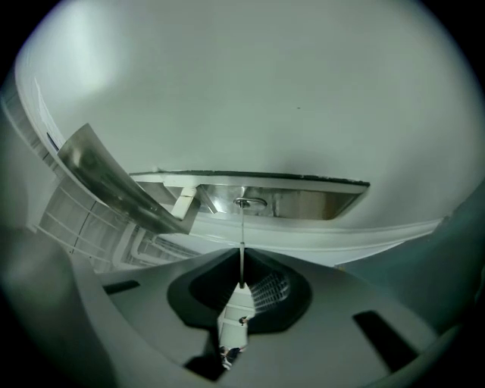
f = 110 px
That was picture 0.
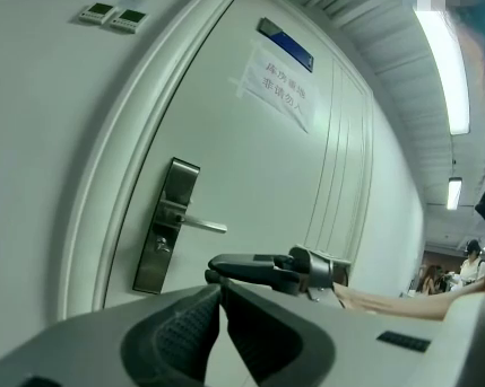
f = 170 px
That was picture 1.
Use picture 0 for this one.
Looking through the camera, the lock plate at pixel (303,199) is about 4in away.
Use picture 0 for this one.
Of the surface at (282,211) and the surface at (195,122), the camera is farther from the surface at (282,211).
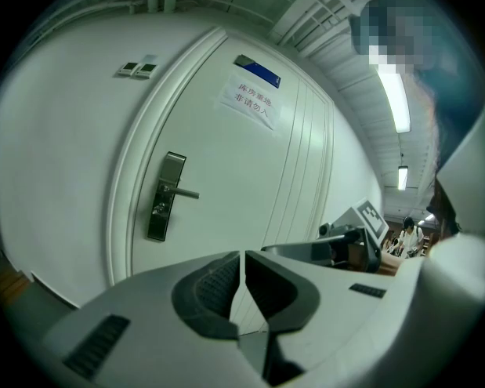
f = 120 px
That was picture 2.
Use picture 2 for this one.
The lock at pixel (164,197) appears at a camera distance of 15in.
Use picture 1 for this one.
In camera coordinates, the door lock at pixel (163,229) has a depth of 14in.
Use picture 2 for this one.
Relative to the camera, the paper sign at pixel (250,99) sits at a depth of 19in.
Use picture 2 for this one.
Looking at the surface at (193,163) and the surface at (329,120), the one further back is the surface at (329,120).
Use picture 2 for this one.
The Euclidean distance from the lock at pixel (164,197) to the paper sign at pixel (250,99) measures 23in.
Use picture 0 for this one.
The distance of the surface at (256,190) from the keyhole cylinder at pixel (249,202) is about 1in.
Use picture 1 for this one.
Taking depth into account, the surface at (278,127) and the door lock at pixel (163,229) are 18in apart.
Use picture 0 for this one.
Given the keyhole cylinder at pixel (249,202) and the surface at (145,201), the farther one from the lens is the keyhole cylinder at pixel (249,202).
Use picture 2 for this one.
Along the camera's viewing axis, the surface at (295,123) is 23in out.
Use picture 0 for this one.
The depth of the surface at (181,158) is 4in.
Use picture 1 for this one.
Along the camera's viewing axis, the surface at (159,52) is 13in out.
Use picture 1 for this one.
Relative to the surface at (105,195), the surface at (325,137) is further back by 14in.
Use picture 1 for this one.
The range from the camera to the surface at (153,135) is 14in.
